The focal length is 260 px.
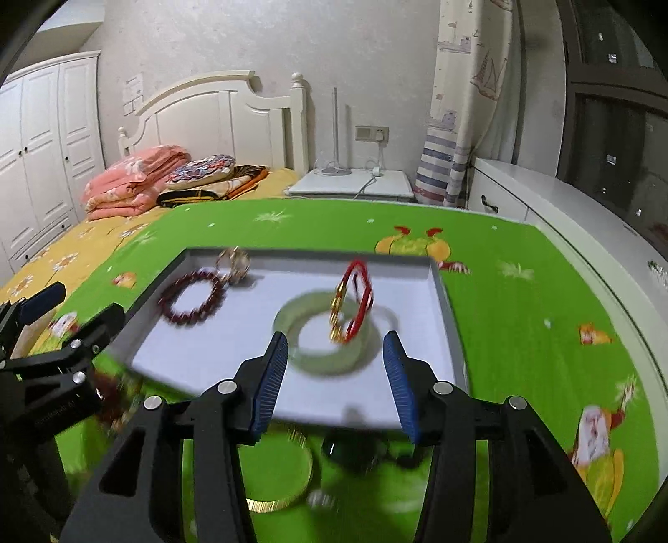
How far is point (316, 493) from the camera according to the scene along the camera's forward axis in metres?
0.112

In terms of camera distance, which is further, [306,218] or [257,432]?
[306,218]

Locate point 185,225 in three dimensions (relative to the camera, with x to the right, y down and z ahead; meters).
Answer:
(-0.285, -0.096, 0.423)

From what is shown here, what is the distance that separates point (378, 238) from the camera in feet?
1.154

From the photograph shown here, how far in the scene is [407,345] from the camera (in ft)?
0.662

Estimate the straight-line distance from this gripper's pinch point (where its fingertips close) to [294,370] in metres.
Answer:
0.074

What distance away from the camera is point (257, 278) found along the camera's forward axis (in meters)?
0.278

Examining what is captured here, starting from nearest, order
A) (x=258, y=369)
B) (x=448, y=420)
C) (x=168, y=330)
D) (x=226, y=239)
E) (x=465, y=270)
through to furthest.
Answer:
(x=448, y=420) → (x=258, y=369) → (x=168, y=330) → (x=465, y=270) → (x=226, y=239)

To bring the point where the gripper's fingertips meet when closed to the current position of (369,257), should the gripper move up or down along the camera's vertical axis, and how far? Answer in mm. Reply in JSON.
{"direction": "up", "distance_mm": 56}

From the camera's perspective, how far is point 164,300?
0.235m

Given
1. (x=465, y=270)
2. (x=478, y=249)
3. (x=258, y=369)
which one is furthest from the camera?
(x=478, y=249)

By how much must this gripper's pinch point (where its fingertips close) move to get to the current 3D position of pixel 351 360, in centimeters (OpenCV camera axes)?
(1.0, 2.5, 5.1)

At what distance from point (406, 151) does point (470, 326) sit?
1.273 meters

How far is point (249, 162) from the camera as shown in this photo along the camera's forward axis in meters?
1.366

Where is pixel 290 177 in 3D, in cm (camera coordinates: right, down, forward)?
(-23.5, -50.2, 124.0)

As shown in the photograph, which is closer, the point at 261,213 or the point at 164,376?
the point at 164,376

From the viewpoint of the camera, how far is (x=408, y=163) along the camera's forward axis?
1.277m

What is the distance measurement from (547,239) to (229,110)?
157.1 cm

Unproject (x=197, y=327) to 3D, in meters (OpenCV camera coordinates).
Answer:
(-0.133, 0.050, 0.219)

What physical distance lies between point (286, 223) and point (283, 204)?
0.086 meters

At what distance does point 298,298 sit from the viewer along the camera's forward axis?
0.222 m

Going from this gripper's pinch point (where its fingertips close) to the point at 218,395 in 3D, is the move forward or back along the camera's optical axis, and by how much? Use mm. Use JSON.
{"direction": "back", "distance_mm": 59}

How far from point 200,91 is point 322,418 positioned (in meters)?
1.725

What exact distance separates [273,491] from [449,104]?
1.184m

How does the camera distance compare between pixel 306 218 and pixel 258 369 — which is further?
pixel 306 218

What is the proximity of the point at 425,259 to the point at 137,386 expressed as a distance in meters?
0.301

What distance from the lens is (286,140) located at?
128.4 cm
